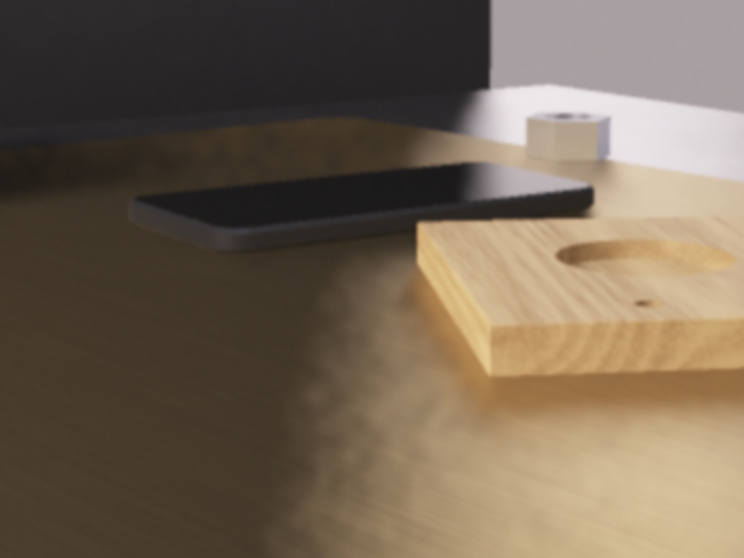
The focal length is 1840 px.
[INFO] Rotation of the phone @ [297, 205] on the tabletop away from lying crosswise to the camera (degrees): 33 degrees
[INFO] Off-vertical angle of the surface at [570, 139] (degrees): 0 degrees
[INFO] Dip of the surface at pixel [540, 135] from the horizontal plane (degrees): 90 degrees
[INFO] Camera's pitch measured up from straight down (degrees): 78 degrees
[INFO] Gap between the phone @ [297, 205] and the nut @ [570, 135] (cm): 6.0 cm
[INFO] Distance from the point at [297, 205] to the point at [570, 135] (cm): 18.3 cm
